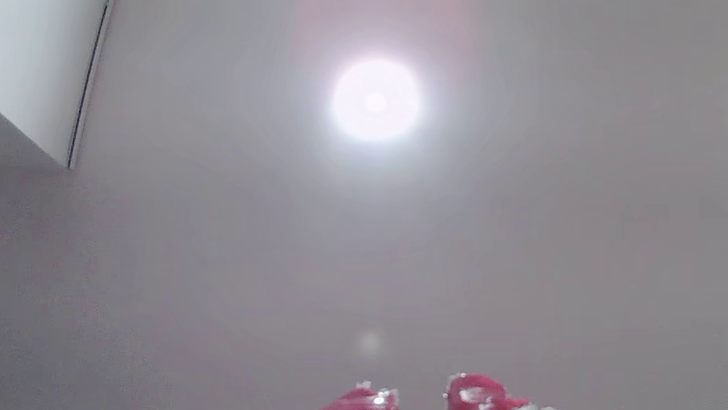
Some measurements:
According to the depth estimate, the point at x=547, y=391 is 1.2 metres from the camera.
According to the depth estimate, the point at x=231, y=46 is 1.3 metres from the camera.
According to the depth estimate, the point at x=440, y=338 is 1.2 metres from the camera.
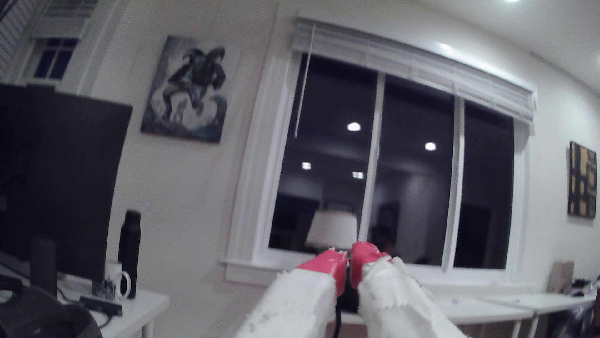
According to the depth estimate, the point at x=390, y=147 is 2.0 metres from the camera.
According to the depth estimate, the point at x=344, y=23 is 2.0 metres from the camera.
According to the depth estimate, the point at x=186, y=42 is 1.8 metres from the camera.
